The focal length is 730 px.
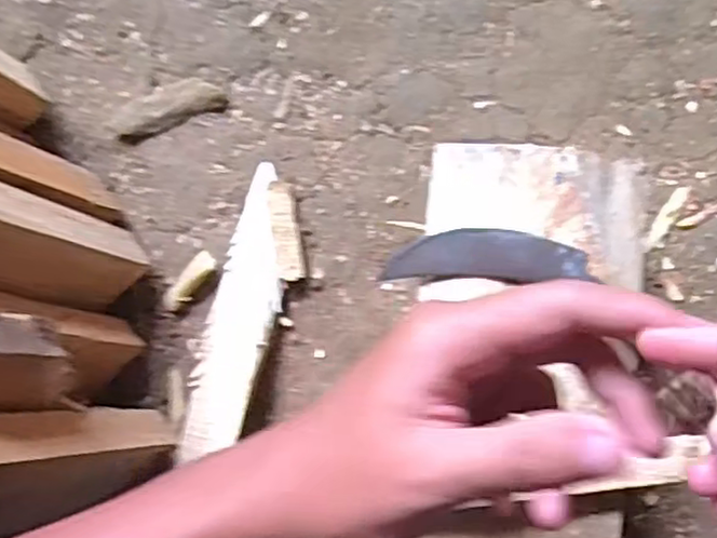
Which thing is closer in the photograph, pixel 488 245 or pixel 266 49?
pixel 488 245

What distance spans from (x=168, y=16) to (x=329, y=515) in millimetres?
434

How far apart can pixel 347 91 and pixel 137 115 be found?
14.6 centimetres

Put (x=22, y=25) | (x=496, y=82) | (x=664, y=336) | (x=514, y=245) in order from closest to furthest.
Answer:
(x=664, y=336) < (x=514, y=245) < (x=496, y=82) < (x=22, y=25)

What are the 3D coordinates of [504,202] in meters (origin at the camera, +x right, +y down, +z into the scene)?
(0.077, -0.034, 0.378)

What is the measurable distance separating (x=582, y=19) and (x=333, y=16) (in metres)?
0.172

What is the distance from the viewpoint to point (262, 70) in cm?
54.6

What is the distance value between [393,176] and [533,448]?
1.156 feet

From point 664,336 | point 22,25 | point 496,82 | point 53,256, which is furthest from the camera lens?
point 22,25

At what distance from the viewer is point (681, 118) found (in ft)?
1.584

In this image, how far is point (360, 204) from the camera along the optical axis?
525 millimetres

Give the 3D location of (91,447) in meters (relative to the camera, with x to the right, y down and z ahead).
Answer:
(-0.146, 0.101, 0.424)

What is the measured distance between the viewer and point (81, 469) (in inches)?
16.50

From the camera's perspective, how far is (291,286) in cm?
52.1

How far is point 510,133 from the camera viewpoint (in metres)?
0.507

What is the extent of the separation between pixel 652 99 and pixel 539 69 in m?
0.080

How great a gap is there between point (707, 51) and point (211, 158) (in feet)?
1.136

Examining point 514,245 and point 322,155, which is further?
point 322,155

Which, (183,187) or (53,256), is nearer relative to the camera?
(53,256)

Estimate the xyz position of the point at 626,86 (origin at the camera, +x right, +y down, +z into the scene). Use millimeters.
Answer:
(184, -123, 493)

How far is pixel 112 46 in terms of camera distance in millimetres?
567

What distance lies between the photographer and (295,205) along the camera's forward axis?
1.717 feet

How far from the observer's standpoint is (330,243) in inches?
20.65
